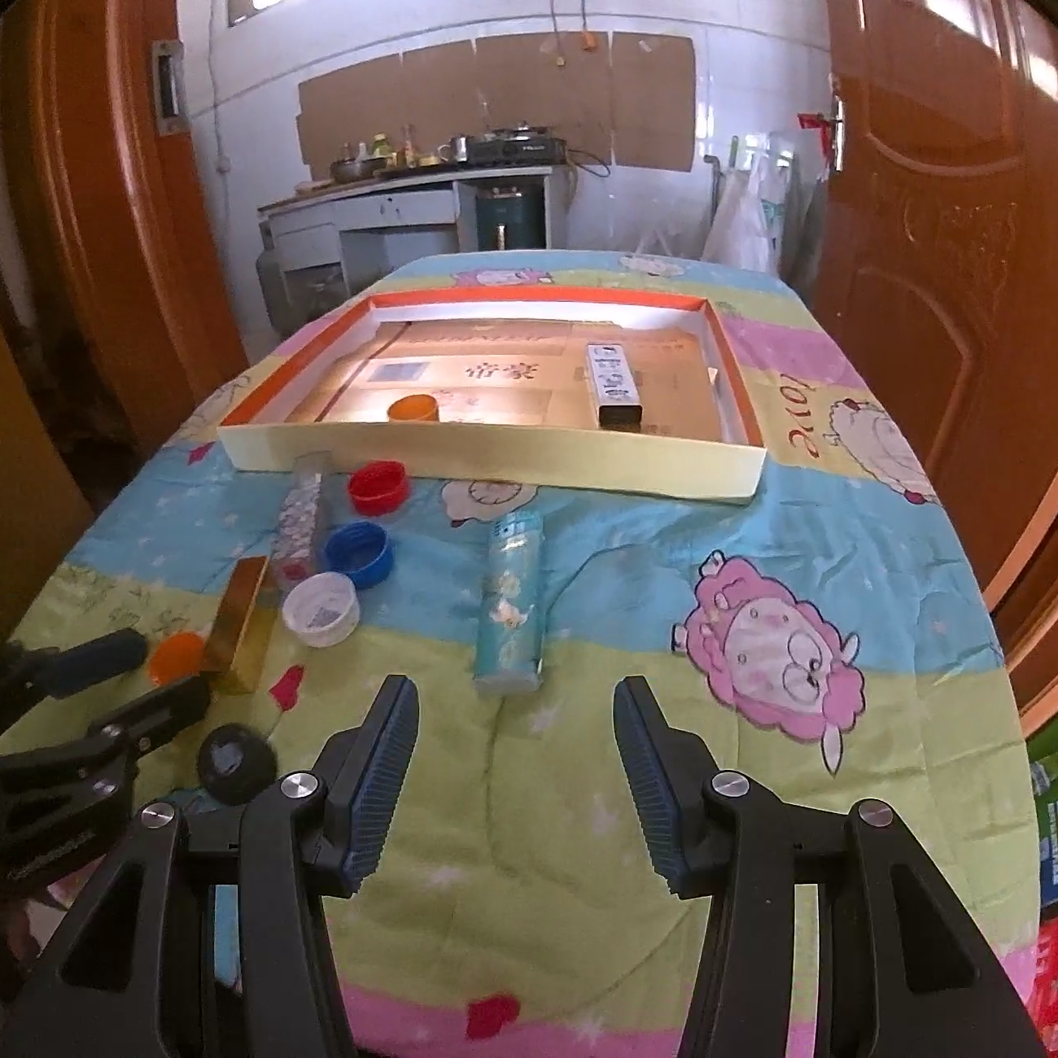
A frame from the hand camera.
Operator: If the robot kept only the right half of the image, would the white cap at (323, 611) still be visible?
Robot: no
Operator: If only the right half of the picture were kept, would the white cap at (323, 611) be cropped out?
Robot: yes
